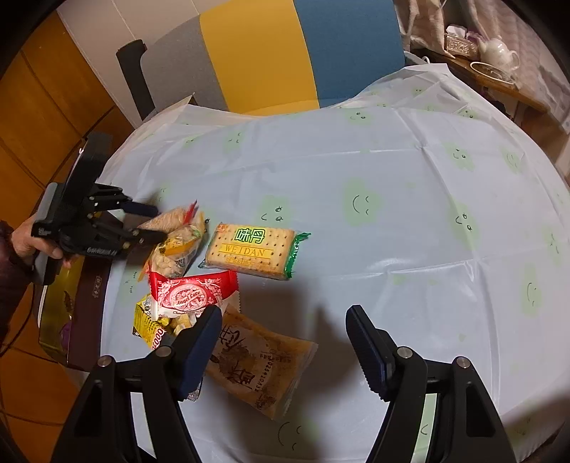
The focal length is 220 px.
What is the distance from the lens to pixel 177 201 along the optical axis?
0.300m

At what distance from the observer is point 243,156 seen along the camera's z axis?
12.21 inches

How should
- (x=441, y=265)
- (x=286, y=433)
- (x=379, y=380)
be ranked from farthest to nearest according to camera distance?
1. (x=441, y=265)
2. (x=286, y=433)
3. (x=379, y=380)

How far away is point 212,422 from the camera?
148mm

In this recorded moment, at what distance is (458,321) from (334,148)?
0.255 m

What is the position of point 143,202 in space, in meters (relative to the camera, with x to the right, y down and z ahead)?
(-0.250, -0.082, 0.331)

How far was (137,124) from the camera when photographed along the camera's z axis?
1130mm

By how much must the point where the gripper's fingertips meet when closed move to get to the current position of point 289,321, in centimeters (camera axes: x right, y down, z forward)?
(0.4, 2.7, 5.4)

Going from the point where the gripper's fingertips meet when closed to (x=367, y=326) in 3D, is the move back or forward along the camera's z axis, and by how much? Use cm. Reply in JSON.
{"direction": "back", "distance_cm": 4.2}

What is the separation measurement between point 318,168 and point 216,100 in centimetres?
80.0

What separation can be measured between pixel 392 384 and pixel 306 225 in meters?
0.182

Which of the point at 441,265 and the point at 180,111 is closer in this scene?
the point at 441,265

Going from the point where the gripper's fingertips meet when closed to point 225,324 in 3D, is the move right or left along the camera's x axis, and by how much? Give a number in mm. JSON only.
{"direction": "left", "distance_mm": 50}

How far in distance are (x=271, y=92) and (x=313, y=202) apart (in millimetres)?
753

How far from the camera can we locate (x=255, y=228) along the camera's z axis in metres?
0.219

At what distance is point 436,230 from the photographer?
18.4 cm

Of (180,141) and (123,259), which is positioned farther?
(180,141)

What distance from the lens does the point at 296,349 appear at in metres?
0.157

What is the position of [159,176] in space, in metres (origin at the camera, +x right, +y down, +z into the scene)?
(-0.239, -0.140, 0.358)

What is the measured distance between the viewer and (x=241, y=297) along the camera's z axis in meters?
0.206

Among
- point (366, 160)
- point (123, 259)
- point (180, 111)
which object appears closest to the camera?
point (366, 160)

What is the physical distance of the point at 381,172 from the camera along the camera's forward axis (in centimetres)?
23.5

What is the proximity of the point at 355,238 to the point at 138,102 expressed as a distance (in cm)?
133.1

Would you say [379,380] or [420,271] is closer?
[379,380]

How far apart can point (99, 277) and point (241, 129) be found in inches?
14.03

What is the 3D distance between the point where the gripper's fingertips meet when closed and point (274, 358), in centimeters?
5.5

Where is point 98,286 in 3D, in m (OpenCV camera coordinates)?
(-0.287, 0.060, 0.248)
